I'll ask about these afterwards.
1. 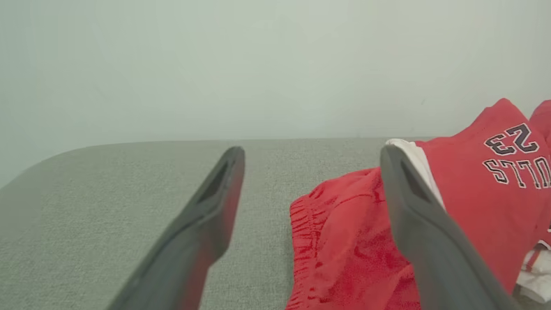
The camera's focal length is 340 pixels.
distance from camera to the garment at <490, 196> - 21.7 cm
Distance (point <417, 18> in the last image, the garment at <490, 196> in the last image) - 42.5 cm
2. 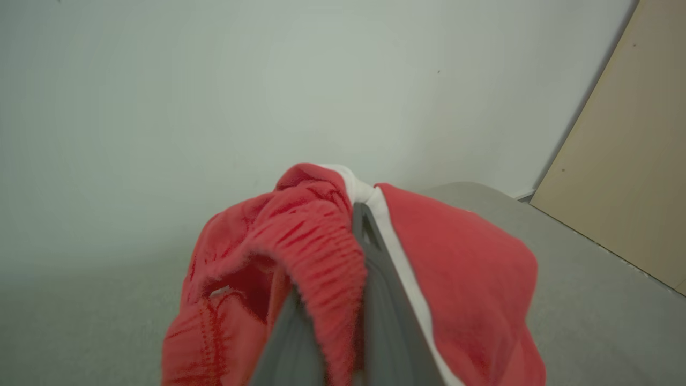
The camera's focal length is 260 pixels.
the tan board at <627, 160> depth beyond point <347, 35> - 44.7 cm
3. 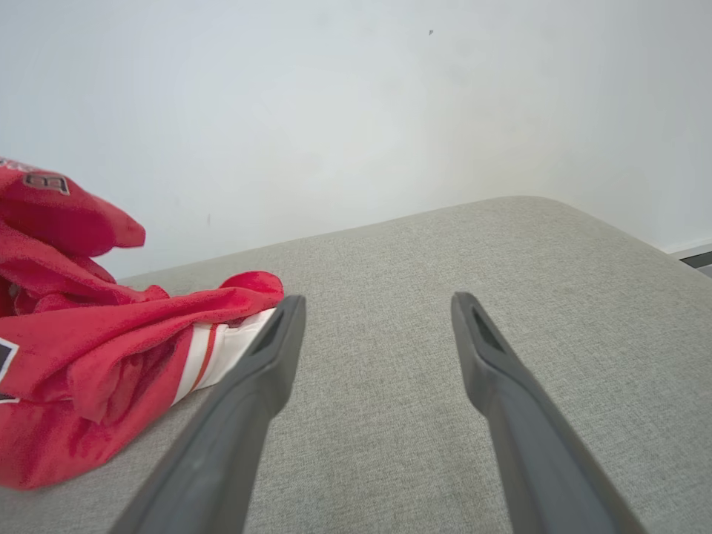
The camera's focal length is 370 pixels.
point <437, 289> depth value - 29.4 cm
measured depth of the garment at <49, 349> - 20.0 cm
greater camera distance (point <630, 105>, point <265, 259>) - point <630, 105>
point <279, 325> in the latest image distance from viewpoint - 9.7 cm
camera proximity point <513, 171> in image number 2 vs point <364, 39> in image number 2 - point <364, 39> in image number 2
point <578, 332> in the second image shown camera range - 28.7 cm
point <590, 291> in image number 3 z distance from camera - 26.5 cm
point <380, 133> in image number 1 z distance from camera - 63.8 cm
